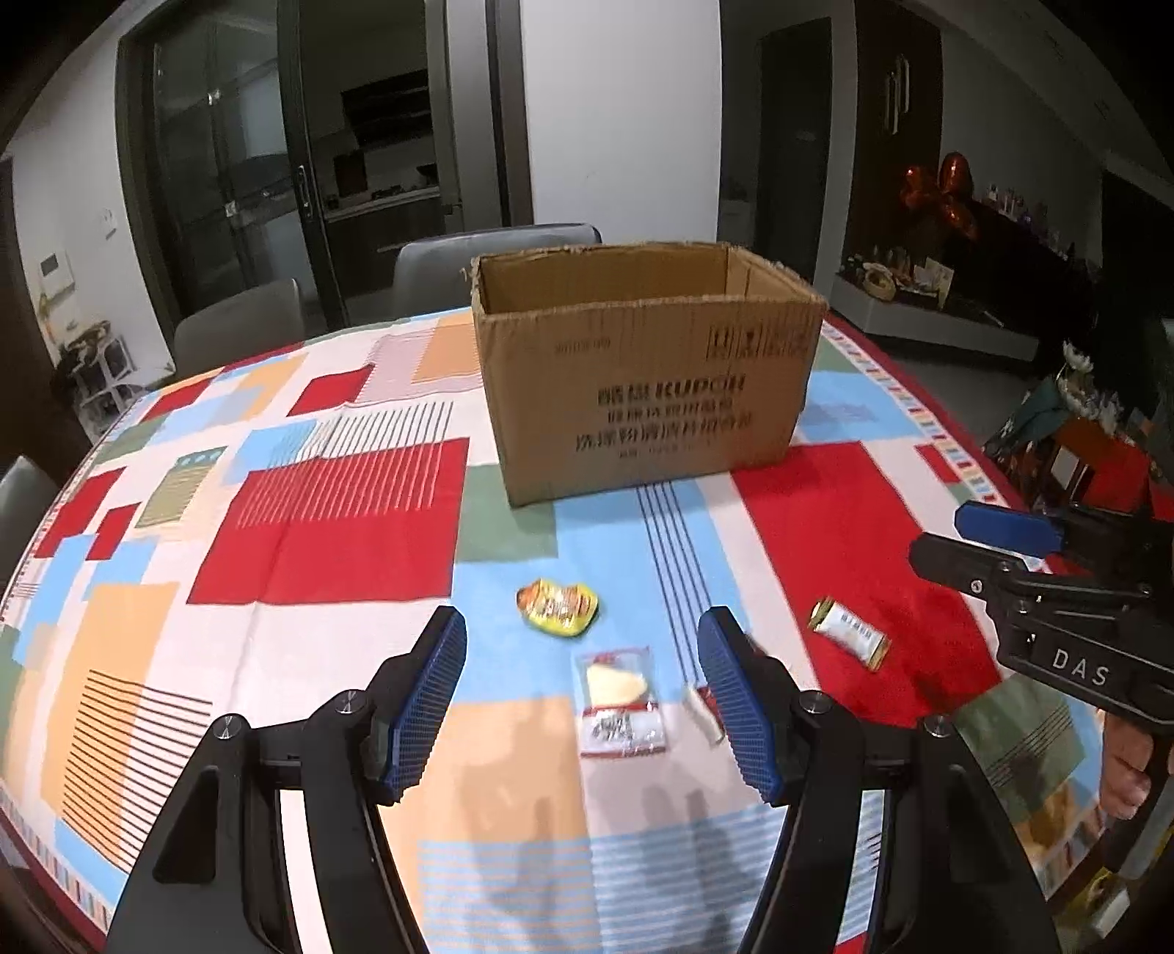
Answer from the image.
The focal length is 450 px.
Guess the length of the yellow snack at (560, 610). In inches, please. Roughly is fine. 2
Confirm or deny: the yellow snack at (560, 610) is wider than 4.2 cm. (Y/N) N.
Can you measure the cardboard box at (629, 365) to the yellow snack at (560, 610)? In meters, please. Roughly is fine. 0.15
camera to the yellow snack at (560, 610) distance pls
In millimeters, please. 254
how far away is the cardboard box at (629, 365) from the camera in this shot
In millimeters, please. 263
